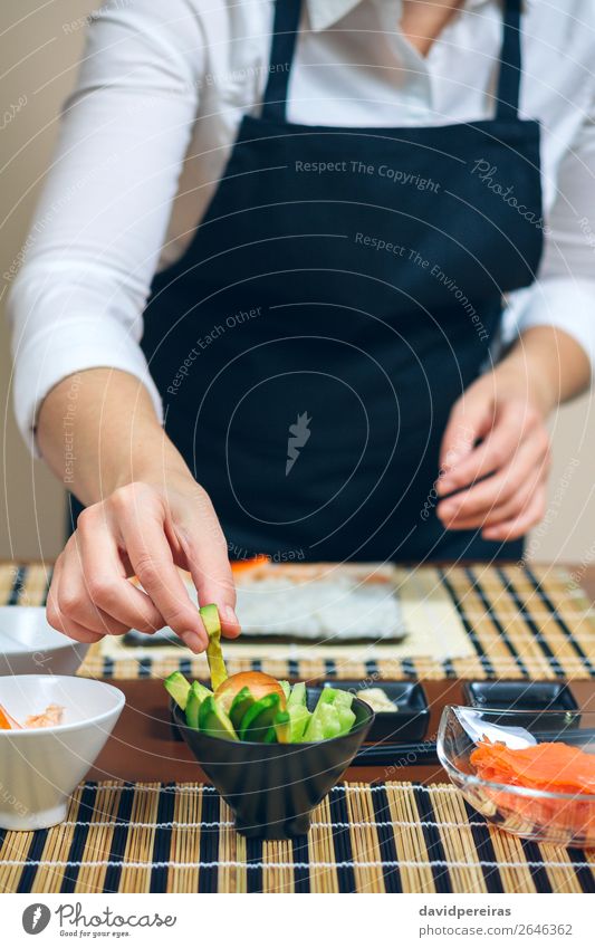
Q1. Which has the larger depth value, pixel (482, 264) or the shirt cuff at (74, 361)?
A1. pixel (482, 264)

Q2. quick q: the black tray at (390, 720) under 200 centimetres from the cam?
A2. yes

Q3. Now find how far the black conical bowl at (275, 774) is from the shirt cuff at (74, 361). Round it. Spell it out.
A3. forty-two centimetres

Q4. Let me know whether the sliced avocado at (213, 644) is farther from the camera than 140 centimetres.
A4. no

